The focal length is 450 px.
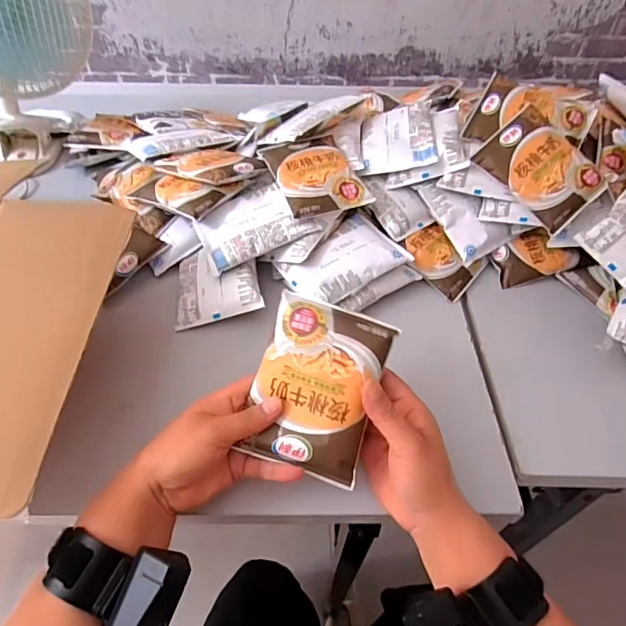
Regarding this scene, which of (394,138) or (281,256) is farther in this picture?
(394,138)

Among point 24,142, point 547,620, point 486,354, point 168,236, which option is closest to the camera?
point 547,620

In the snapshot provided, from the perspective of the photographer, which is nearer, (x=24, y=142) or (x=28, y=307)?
(x=28, y=307)

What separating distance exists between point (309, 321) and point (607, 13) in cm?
113.8

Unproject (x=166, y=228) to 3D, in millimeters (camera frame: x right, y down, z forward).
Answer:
(-181, -105, 560)

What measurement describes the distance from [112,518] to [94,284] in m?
0.184

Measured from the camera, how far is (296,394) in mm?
353

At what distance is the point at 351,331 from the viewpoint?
356 millimetres

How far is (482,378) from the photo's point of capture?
46.1cm

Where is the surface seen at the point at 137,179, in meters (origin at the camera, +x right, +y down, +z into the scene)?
(-0.229, -0.174, 0.590)

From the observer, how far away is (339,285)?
0.487 m

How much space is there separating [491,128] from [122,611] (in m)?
0.587

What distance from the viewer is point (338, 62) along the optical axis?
1.053 meters

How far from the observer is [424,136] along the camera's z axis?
554 millimetres

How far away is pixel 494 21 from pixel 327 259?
0.872 m

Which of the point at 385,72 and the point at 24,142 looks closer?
the point at 24,142

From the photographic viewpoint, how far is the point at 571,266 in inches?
21.65

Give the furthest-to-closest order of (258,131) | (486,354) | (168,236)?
(258,131)
(168,236)
(486,354)

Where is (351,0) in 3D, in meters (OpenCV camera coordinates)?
(0.082, -0.660, 0.955)

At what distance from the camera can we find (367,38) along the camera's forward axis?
1015 millimetres

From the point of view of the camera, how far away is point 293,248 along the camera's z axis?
50.1cm

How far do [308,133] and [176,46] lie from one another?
0.667 metres

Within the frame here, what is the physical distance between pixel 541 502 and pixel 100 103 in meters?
1.183
